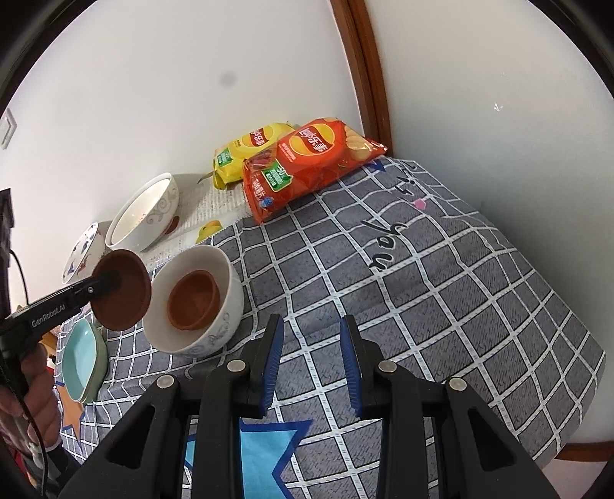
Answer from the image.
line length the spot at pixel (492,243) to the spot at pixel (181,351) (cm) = 32.5
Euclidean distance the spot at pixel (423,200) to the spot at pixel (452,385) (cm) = 25.2
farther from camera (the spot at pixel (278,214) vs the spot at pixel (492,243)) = spot at pixel (278,214)
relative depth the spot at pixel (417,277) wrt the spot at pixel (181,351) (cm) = 3.8
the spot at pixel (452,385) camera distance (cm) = 6.3
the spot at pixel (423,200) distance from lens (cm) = 26.6
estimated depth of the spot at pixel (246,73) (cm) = 35.2
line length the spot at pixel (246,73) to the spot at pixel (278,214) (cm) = 32.6
